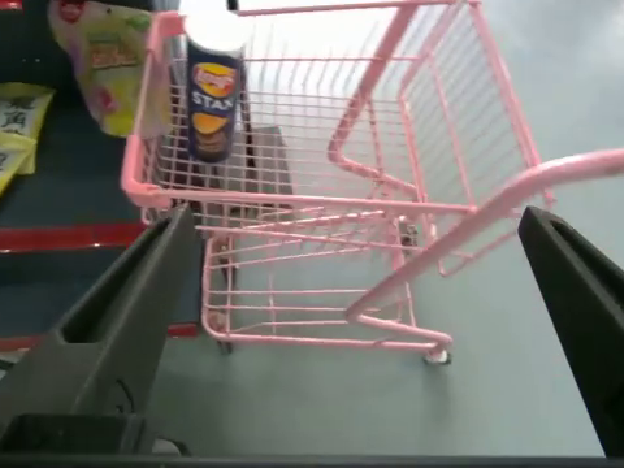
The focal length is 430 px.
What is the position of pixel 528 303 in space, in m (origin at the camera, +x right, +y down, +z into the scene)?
(0.651, 0.211, 1.269)

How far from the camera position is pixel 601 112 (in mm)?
1685

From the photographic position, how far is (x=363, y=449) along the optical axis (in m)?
1.04

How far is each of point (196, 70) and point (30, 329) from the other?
0.81 m

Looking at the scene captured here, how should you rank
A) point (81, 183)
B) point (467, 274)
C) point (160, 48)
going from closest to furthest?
point (160, 48) < point (81, 183) < point (467, 274)

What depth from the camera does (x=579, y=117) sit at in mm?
1658

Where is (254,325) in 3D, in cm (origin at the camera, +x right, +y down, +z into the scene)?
(-14.7, 23.4, 108.8)

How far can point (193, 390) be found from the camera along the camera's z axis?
1057 millimetres

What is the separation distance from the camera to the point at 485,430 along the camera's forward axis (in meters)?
1.10

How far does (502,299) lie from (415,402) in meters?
0.42

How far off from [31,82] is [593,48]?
212.1 cm

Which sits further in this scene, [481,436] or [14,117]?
[481,436]

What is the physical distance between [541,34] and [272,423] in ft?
6.30

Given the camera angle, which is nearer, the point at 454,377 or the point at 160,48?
the point at 160,48

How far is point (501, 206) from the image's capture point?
0.42m

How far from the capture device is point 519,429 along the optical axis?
43.68 inches

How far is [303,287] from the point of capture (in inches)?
46.23

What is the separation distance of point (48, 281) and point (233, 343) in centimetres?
46.1

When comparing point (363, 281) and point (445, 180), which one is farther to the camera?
point (445, 180)

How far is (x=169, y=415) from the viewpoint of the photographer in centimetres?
103.0

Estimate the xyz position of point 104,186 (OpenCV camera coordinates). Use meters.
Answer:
(-0.338, -0.077, 0.703)

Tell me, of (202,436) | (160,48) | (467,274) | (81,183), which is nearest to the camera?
(160,48)

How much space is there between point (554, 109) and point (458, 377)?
3.815 ft
